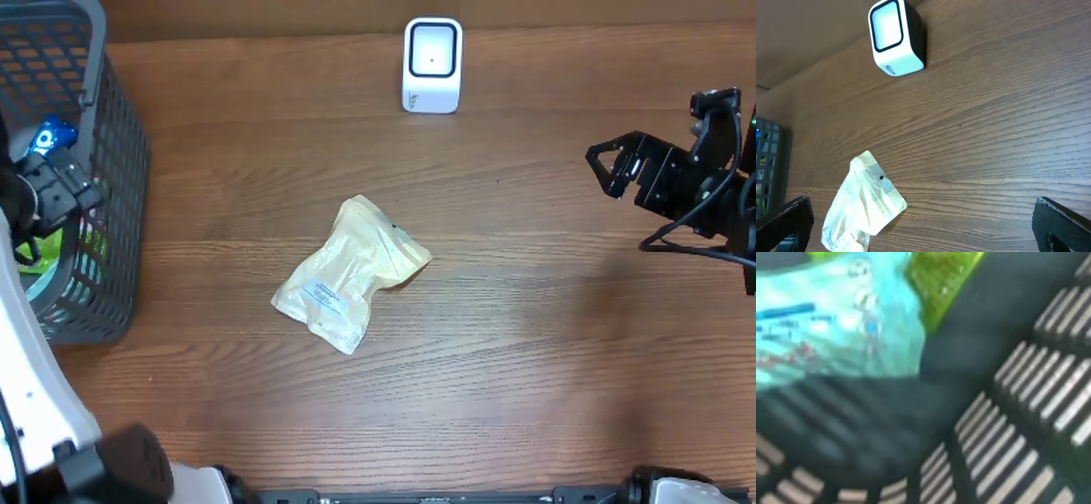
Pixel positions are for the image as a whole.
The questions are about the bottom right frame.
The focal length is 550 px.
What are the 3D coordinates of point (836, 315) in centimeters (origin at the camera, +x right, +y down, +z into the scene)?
(-4.8, -3.4, 31.0)

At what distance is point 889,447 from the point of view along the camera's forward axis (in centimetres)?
34.5

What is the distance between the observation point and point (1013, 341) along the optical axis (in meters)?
0.33

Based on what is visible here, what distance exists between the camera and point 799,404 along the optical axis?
0.34 m

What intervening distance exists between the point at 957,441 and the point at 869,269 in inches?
4.20

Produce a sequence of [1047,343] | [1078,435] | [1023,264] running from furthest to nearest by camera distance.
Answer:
[1023,264] > [1047,343] > [1078,435]

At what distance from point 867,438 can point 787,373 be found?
0.206 ft

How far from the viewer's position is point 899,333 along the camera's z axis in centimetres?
31.3

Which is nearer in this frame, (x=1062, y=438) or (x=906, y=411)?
(x=1062, y=438)

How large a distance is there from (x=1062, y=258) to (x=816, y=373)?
16.2 cm

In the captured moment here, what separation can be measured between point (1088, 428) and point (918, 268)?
19.2 centimetres

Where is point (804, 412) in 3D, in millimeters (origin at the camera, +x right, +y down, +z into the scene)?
(-74, 22, 343)

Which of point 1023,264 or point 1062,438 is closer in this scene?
point 1062,438

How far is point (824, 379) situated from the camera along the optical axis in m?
0.34

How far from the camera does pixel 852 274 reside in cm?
30.7

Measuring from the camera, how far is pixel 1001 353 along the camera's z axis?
0.34 m

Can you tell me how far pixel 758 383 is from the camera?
1.084 ft
